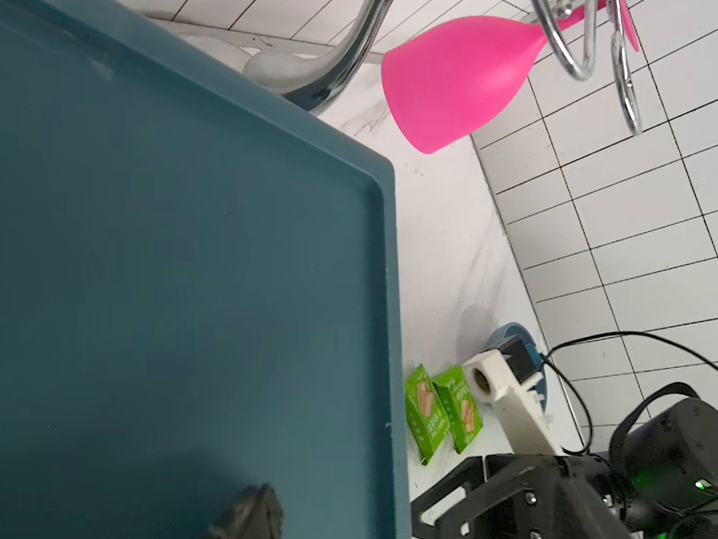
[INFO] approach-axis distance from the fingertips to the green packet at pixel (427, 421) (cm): 28
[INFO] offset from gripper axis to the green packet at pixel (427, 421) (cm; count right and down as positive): (3, 28)
